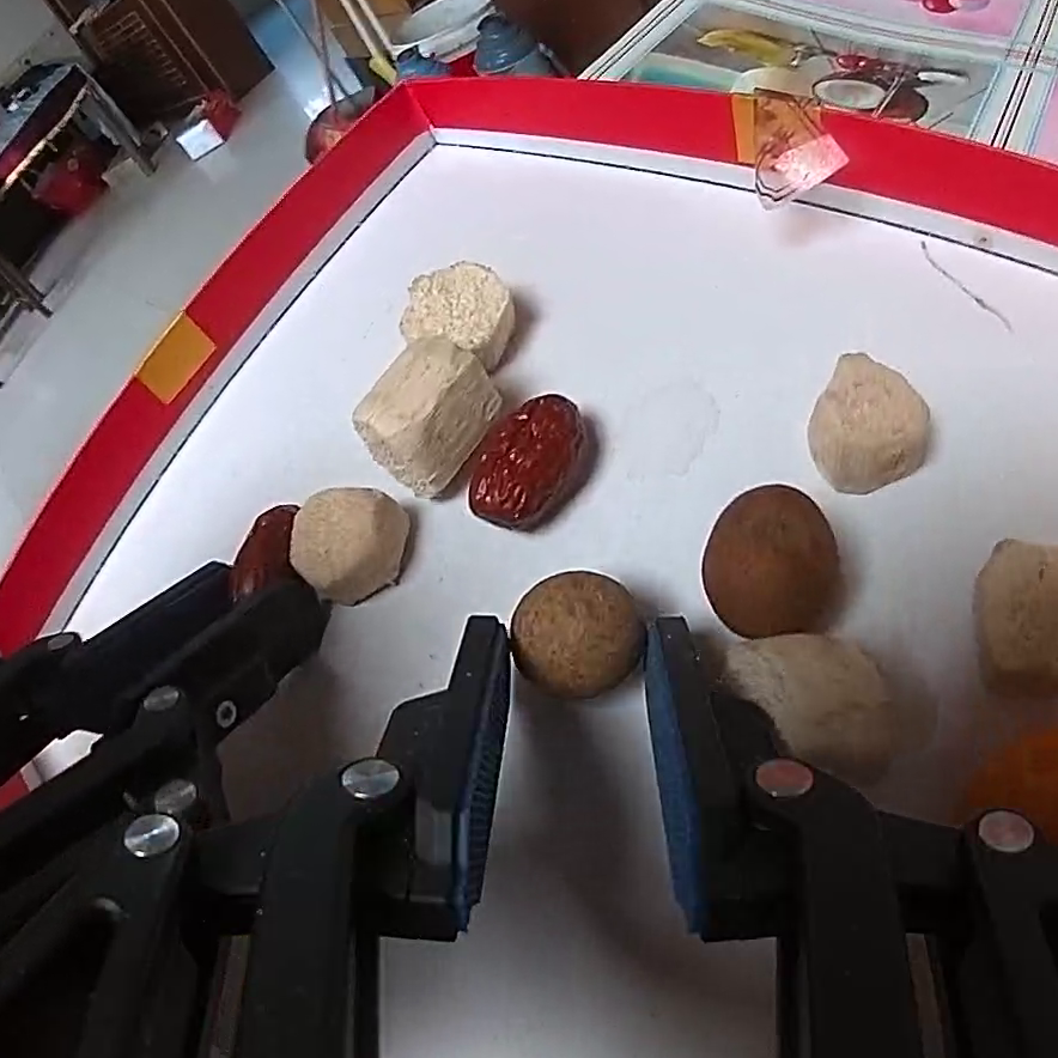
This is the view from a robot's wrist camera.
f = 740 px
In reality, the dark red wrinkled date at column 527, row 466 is 2.1 centimeters wide.
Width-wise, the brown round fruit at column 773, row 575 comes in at 2.2 centimeters.
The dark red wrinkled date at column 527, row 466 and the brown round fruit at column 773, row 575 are 5.3 centimeters apart.
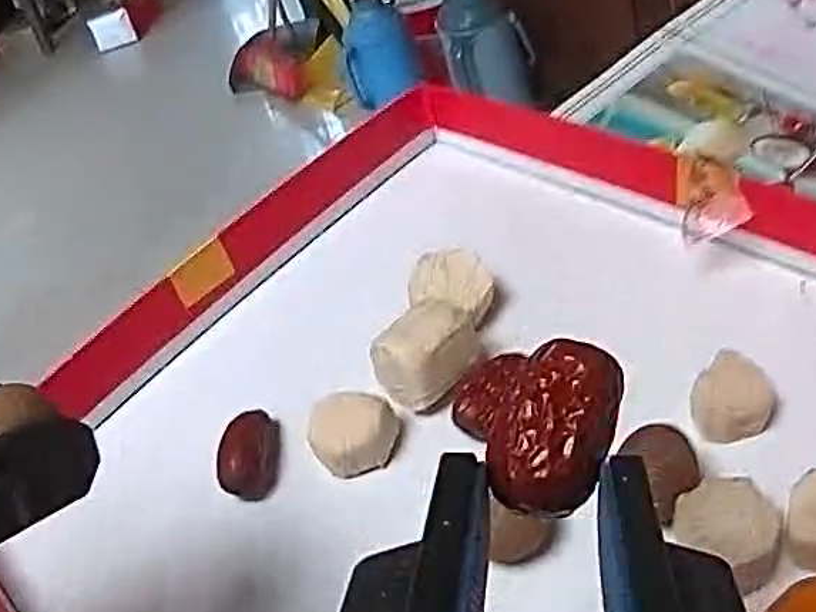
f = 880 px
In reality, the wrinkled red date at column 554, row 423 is 1.6 centimeters wide.
